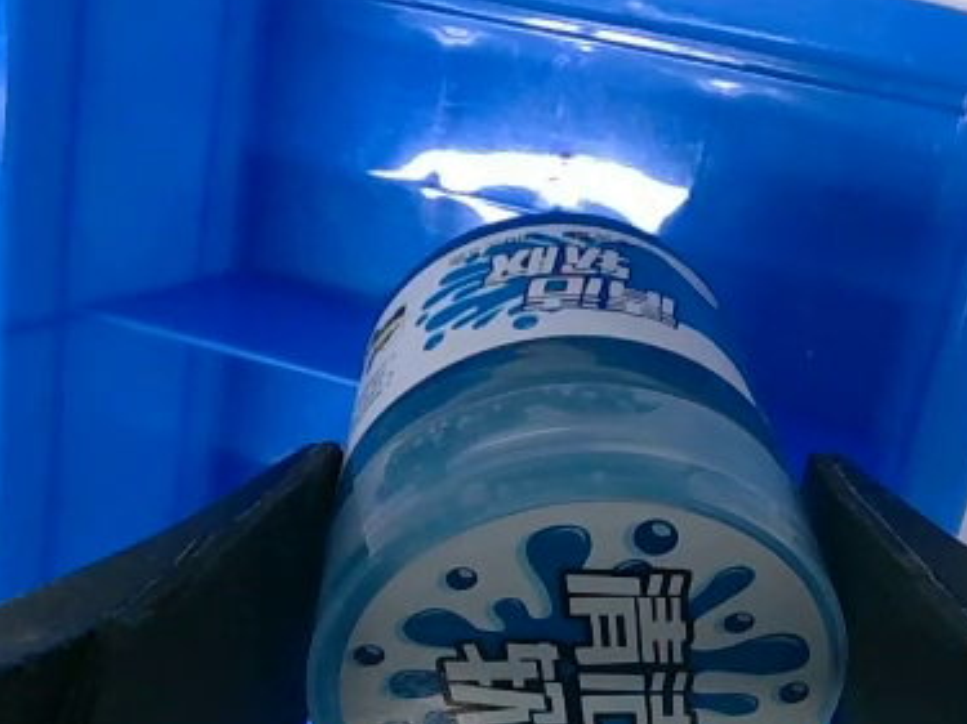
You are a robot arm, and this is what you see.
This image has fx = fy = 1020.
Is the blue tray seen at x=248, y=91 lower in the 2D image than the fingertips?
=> no
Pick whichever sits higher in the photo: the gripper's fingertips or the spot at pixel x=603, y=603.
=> the gripper's fingertips
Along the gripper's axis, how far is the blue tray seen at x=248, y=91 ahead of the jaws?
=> 13.5 centimetres
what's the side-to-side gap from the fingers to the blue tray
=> 8.9 centimetres to the left
